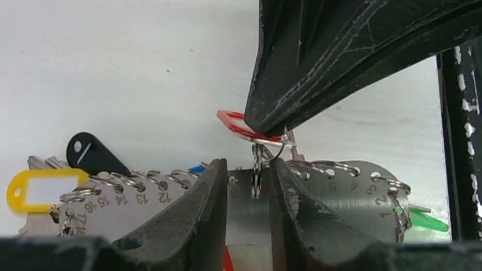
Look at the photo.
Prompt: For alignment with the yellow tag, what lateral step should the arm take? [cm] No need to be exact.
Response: left 11 cm

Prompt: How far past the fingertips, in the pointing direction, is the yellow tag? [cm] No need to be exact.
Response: roughly 2 cm

